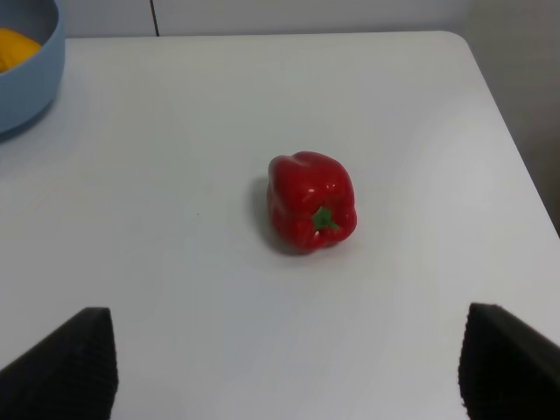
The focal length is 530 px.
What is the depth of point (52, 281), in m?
0.447
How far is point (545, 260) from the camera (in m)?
0.458
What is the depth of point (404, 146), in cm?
55.2
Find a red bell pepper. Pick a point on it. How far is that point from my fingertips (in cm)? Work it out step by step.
Where the fingertips would meet: at (298, 348), depth ~ 12.0 cm
Red bell pepper: at (310, 196), depth ~ 42.9 cm
Ahead = object depth - fingertip depth = 42.9 - 12.0 = 30.9 cm
Right of the fingertips ~ 2.2 cm
Down from the fingertips ~ -4.5 cm
Straight-line distance = sqrt(ahead**2 + right**2 + down**2) = sqrt(30.9**2 + 2.2**2 + (-4.5)**2) = 31.3 cm
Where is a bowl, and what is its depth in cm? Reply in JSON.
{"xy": [30, 83], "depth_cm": 49.1}
